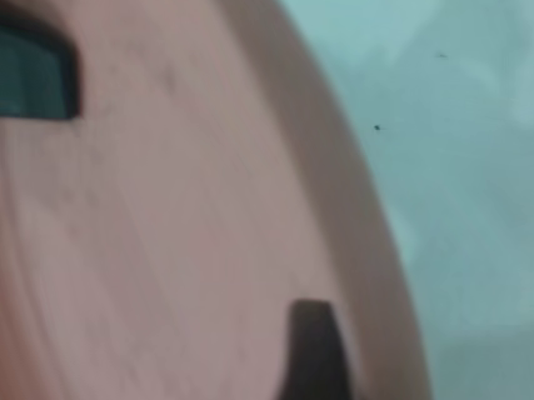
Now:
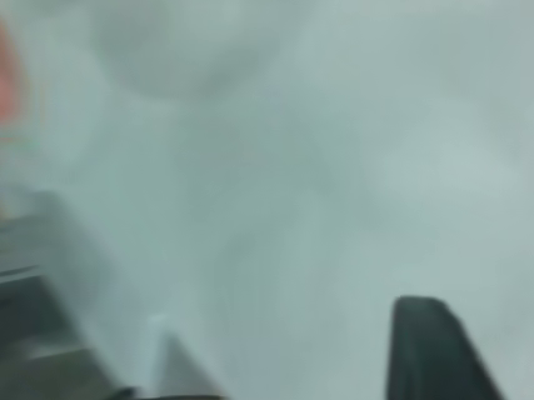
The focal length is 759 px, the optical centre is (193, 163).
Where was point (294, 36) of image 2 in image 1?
out of view
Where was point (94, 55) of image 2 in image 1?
[408, 213]
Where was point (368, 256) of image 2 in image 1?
out of view
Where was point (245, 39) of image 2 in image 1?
out of view
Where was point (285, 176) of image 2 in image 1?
out of view
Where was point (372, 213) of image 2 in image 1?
out of view
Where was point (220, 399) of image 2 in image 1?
out of view
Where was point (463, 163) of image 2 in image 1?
out of view
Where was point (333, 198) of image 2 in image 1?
out of view
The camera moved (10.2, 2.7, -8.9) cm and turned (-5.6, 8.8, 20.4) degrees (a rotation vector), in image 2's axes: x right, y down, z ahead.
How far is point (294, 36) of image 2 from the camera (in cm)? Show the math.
Same point in image 1: out of view, so can't triangulate
Depth ≈ 32.2 cm
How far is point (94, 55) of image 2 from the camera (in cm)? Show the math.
Same point in image 1: (408, 213)
Lens distortion: small
Corrected for the turn = (408, 213) rotated by (5.6, -8.8, -20.4) degrees = (280, 84)
Parallax in x = 280 - 94 = 186 px
Pixels from centre = 280 - 193 = 87 px
Depth = (focal length × move right - pixels from centre × move ahead) / parallax = (759 × 10.2 - 87 × (-8.9)) / 186 = (7741.8 - (-774.3)) / 186 = 8516.1 / 186 = 45.8 cm
